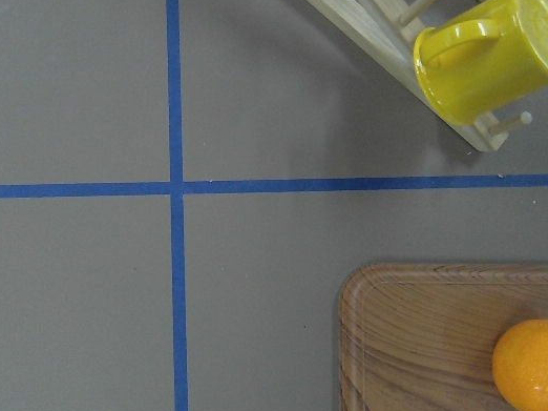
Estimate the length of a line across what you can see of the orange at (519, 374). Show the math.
Physical size ≈ 6.0 cm
Edge pixels: (519, 324), (519, 410)
Apparent size = 410 - 324 = 86 px
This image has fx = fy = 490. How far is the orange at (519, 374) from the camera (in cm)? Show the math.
Distance = focal length * physical size / apparent size = 490 * 6.0 / 86 = 34.2 cm
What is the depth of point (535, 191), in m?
0.402
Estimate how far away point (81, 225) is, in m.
0.375
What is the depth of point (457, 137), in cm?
40.0
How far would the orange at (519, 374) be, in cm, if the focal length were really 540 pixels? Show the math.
Distance = focal length * physical size / apparent size = 540 * 6.0 / 86 = 37.7 cm
